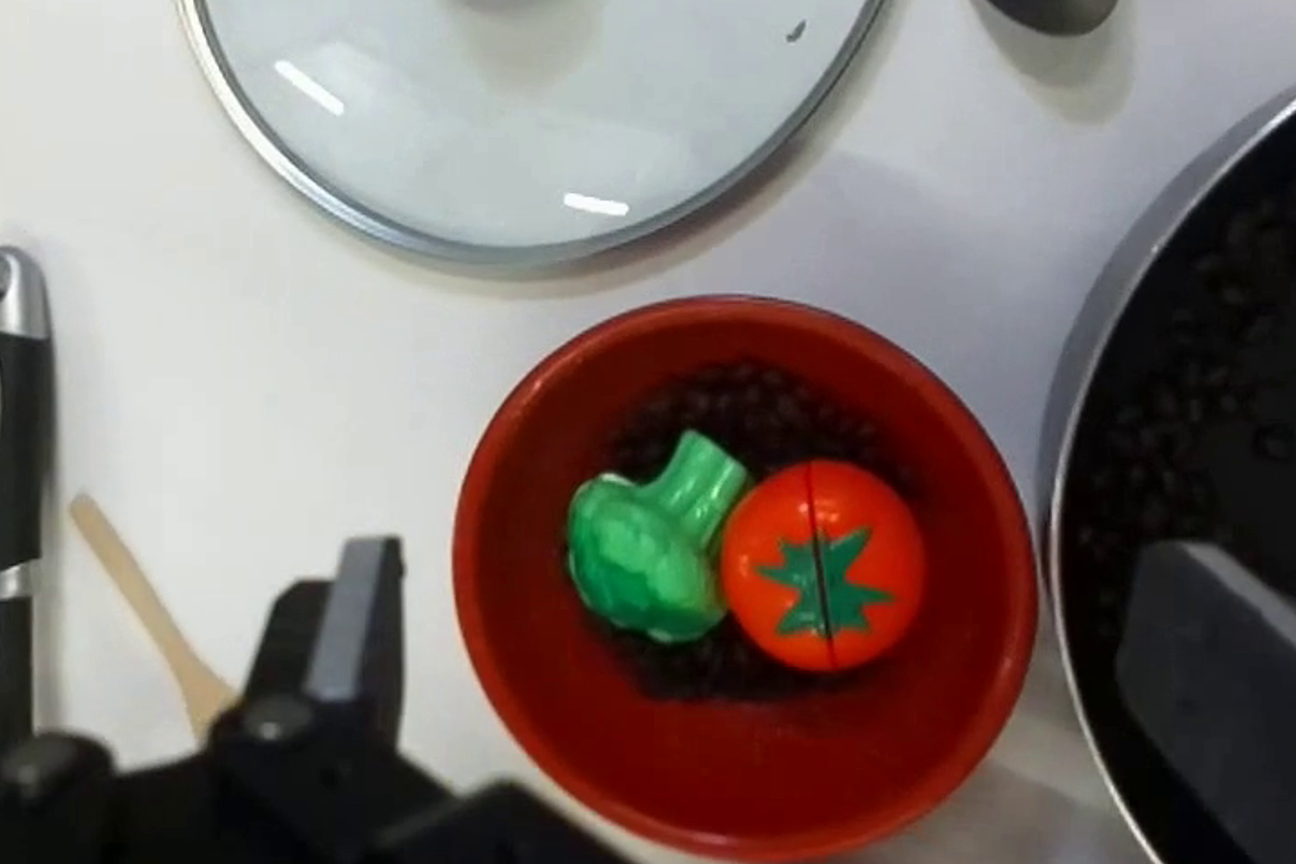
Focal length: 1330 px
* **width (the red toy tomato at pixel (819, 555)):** 2.1 in
